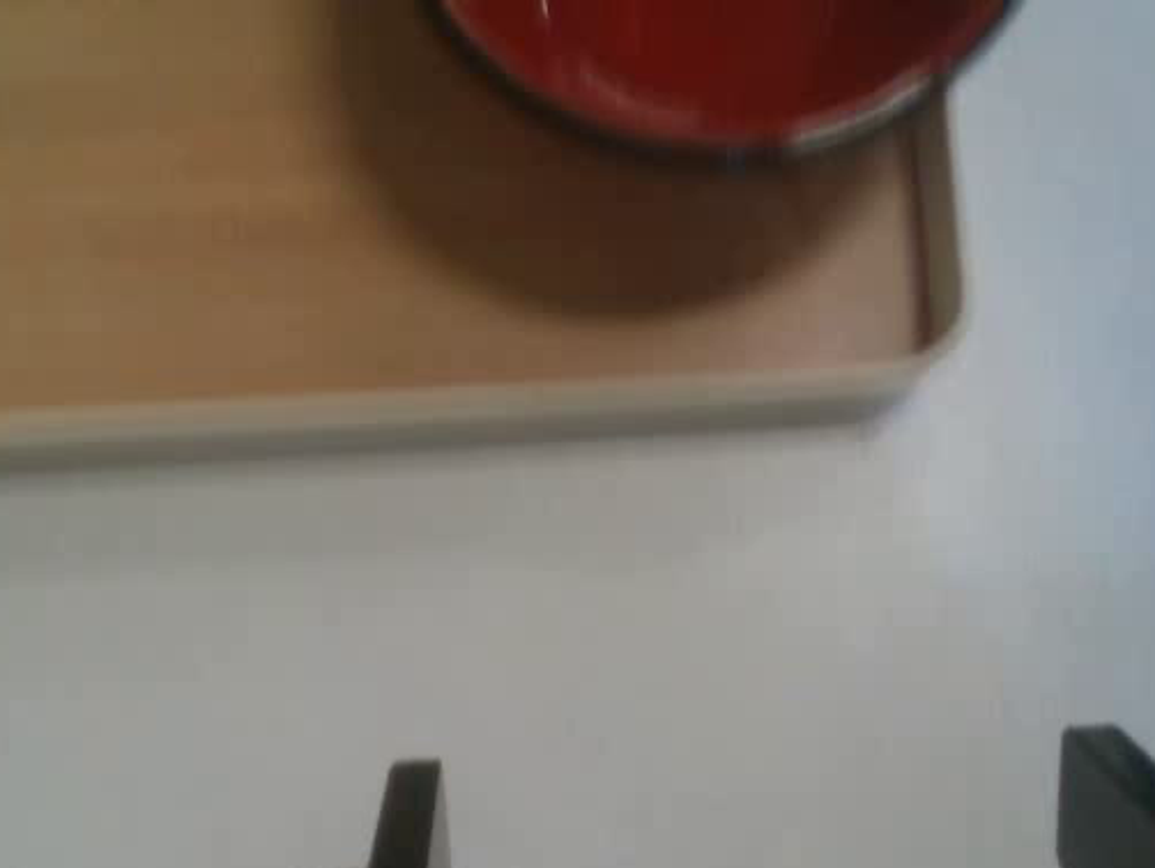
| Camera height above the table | 34.9 centimeters |
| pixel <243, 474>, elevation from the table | 0.0 centimeters |
